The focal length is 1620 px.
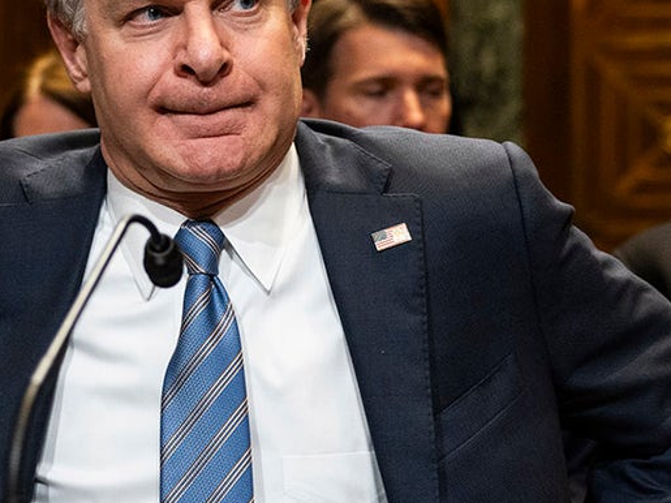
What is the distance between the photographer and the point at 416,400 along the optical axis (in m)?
1.89

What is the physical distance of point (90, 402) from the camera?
1.95 metres

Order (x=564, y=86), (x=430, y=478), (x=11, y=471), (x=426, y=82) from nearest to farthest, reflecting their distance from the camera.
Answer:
(x=11, y=471)
(x=430, y=478)
(x=426, y=82)
(x=564, y=86)

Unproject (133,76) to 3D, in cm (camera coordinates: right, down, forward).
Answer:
(-24, -21, 191)

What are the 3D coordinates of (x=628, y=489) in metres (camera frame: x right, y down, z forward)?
(0.36, 0.30, 2.01)

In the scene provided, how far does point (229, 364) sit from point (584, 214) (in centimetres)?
567

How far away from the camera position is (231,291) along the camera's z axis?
1.97 metres

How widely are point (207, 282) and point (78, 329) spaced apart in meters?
0.20

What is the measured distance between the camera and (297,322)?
1.96 m

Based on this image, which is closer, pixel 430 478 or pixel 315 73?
pixel 430 478

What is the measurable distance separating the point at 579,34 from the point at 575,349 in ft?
18.2

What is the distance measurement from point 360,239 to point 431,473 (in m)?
0.29

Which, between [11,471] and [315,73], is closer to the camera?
[11,471]

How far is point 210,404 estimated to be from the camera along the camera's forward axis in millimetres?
1823

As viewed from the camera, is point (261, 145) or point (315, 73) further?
point (315, 73)

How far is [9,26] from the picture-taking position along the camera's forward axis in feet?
24.9

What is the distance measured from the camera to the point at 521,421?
1.95m

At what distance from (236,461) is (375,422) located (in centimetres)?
18

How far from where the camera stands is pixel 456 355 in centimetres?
193

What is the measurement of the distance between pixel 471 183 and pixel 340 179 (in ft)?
0.53

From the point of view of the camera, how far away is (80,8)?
1993mm

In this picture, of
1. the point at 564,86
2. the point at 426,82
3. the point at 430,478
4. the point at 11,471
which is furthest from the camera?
the point at 564,86

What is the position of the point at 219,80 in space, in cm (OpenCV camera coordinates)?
(-13, -20, 188)
